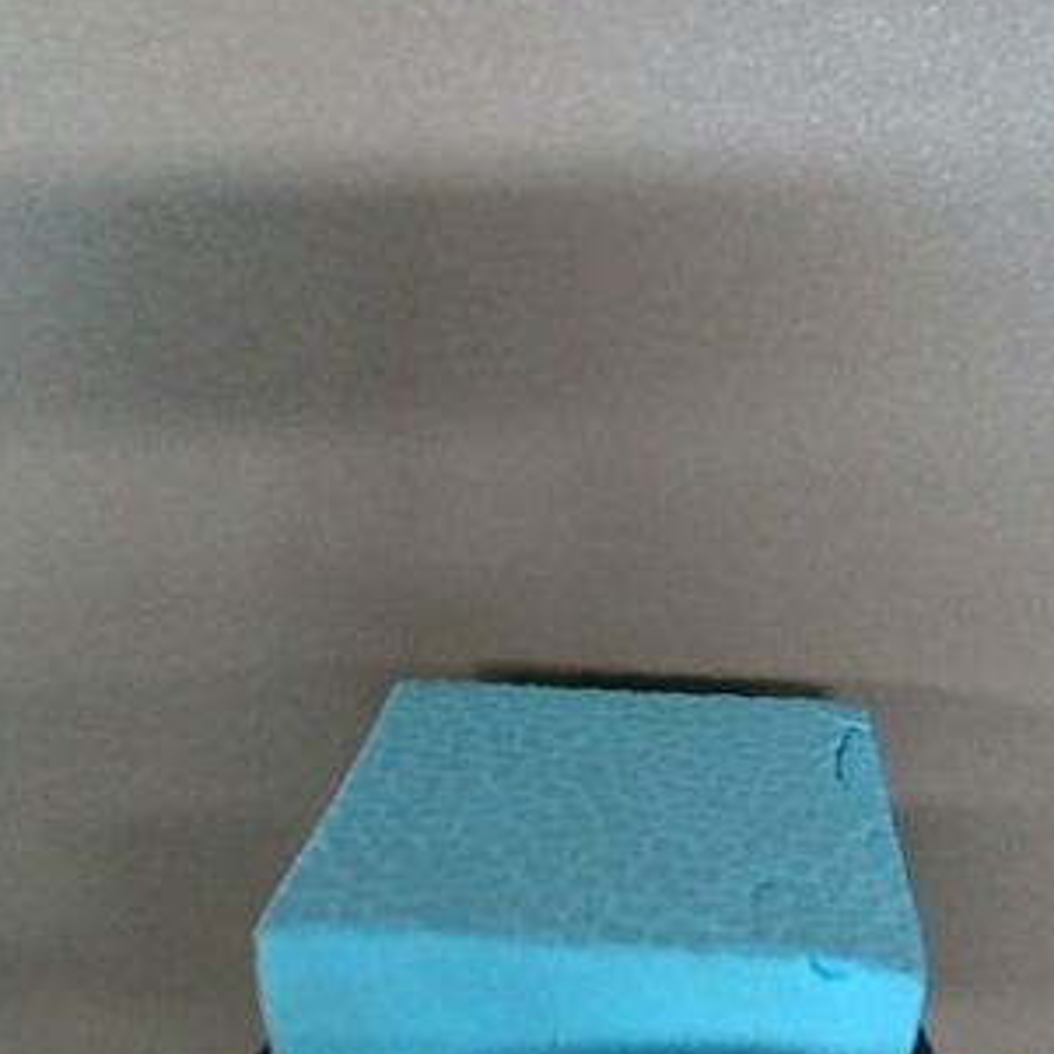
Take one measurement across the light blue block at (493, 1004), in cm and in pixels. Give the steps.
Actual size ≈ 5.7 cm
Edge pixels: (264, 1004), (919, 1004)
Size in the image = 919 − 264 = 655 px
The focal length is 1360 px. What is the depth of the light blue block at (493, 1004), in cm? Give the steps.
Distance from the camera = focal length × actual size ÷ size in the image = 1360 × 5.7 ÷ 655 = 11.8 cm
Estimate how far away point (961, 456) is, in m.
0.171
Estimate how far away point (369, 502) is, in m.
0.175
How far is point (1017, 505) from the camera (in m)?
0.172
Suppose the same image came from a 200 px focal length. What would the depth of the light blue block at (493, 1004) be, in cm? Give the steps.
Distance from the camera = focal length × actual size ÷ size in the image = 200 × 5.7 ÷ 655 = 1.7 cm
